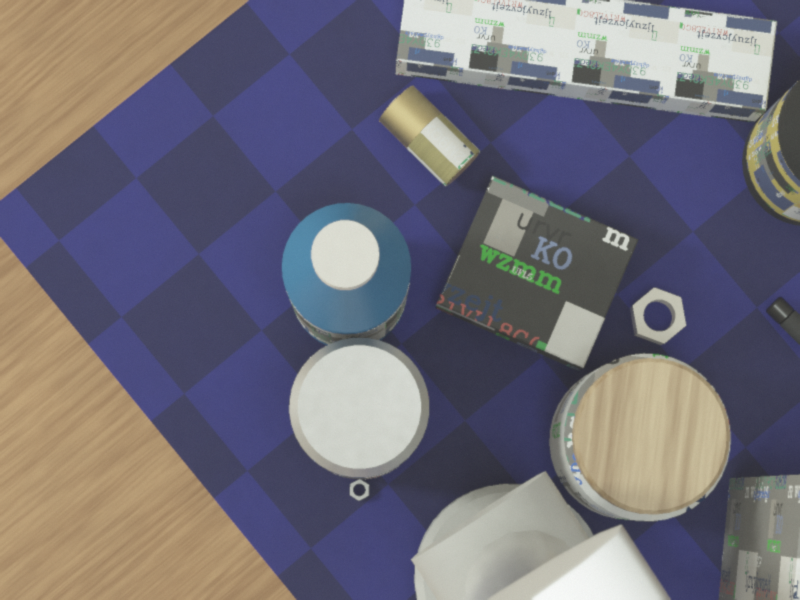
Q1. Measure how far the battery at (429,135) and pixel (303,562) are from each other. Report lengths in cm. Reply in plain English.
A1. 23.2 centimeters or so.

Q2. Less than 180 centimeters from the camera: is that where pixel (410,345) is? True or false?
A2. true

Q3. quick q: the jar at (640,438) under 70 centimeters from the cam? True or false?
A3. false

